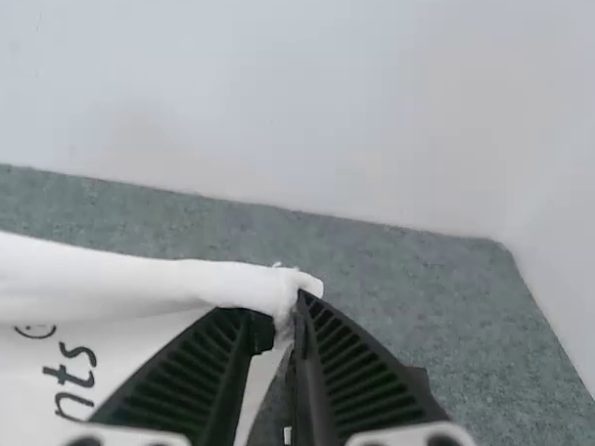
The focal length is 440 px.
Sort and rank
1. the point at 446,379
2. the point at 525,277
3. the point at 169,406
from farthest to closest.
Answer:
the point at 525,277 > the point at 446,379 > the point at 169,406

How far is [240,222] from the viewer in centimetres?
57.5

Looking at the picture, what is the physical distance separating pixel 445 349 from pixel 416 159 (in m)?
0.255

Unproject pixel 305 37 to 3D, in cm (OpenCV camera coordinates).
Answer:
(0.9, -20.3, 48.4)

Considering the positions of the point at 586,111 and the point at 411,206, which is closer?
the point at 586,111

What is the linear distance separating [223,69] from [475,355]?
1.420 ft

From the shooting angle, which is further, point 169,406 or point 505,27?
point 505,27

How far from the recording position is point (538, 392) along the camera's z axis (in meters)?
0.477

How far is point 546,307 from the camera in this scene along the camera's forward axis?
1.920ft

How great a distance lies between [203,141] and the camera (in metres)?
0.570

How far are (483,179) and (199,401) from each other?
24.63 inches

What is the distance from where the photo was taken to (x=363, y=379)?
0.298 feet

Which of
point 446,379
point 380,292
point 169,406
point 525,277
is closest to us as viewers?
point 169,406

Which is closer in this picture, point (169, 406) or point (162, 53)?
point (169, 406)

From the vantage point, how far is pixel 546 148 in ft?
1.966

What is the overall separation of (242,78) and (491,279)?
1.370 ft

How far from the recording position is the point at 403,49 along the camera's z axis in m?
0.497

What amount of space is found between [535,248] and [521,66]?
260 millimetres

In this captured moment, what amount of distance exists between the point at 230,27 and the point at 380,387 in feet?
1.522

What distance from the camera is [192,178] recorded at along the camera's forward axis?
60.9 cm

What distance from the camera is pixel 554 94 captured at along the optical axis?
54.4 centimetres

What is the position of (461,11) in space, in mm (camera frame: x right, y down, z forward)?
(176, -228, 470)

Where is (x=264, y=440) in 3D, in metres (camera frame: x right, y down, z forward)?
(-0.028, 0.187, 0.382)
